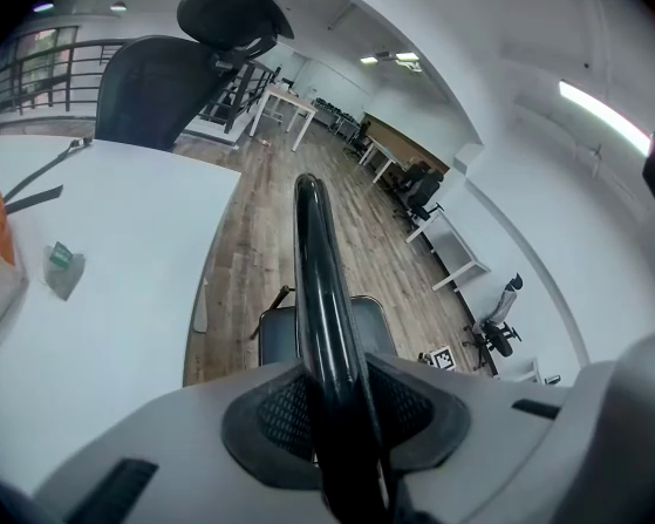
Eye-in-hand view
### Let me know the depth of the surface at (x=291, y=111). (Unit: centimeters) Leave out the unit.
500.1

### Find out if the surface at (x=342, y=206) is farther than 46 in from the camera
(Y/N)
Y

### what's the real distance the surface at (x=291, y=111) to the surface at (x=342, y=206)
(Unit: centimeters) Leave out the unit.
538.1

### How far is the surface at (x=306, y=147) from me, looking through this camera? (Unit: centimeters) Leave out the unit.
317.4

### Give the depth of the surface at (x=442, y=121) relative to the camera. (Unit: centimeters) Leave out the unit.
307.2

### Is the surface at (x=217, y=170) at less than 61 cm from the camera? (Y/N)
Y

